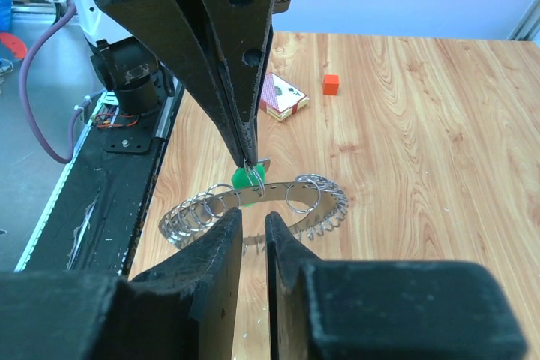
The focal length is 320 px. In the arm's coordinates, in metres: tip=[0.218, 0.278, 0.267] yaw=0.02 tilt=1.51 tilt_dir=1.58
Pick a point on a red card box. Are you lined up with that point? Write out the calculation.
Red card box: pixel (281, 96)
Where the gripper would land if lowered vertically: (250, 331)
Gap right in the picture ~ 0.042 m
Gap up in the picture ~ 0.357 m
Picture right, in the arm's axes = (cos(yaw), sin(yaw)) = (cos(0.02), sin(0.02)) = (1.000, 0.020)
Picture up, in the arm's axes = (-sin(yaw), cos(yaw)) = (-0.020, 1.000)
Move = gap right * picture right + gap up * picture up = 0.042 * (1.000, 0.020) + 0.357 * (-0.020, 1.000) = (0.035, 0.358) m
New position = tip + move = (0.218, 0.278) + (0.035, 0.358) = (0.253, 0.636) m
Length of the move = sqrt(0.035**2 + 0.358**2) = 0.360 m
Lined up (within 0.02 m)? 0.360 >= 0.02, so no
